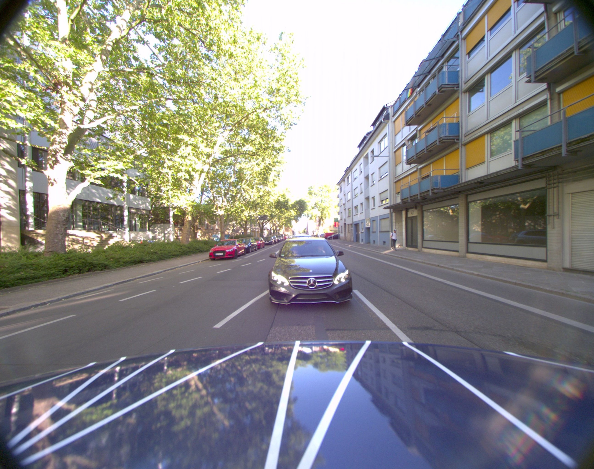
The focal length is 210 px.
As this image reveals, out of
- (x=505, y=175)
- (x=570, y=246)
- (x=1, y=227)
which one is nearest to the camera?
(x=570, y=246)

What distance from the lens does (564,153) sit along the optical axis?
5686 millimetres

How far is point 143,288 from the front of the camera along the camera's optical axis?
24.2 ft

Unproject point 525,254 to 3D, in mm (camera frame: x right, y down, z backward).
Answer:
(8904, 709, -8162)

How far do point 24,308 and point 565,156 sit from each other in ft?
48.4

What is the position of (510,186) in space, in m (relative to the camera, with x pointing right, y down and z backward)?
(8.85, -2.08, -8.70)

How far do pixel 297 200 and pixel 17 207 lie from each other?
134ft

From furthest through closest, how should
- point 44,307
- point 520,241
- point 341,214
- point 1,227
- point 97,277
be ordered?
1. point 341,214
2. point 520,241
3. point 1,227
4. point 97,277
5. point 44,307

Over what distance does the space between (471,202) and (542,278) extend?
198 inches

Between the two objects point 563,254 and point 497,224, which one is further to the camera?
point 497,224

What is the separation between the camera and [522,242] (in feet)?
48.8

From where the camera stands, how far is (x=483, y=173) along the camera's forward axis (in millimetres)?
9939

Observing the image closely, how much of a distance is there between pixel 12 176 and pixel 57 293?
1200 centimetres

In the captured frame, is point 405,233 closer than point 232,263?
No

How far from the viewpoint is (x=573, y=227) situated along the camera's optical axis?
21.9 feet

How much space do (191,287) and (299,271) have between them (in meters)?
4.69

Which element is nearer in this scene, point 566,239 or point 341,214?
point 566,239

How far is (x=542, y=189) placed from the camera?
297 inches

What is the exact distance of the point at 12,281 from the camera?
6334mm

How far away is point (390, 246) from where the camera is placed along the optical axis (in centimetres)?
1939

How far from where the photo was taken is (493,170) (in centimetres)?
947

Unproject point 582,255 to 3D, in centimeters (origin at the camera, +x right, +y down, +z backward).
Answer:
(884, 57, -649)

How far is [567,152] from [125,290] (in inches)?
548
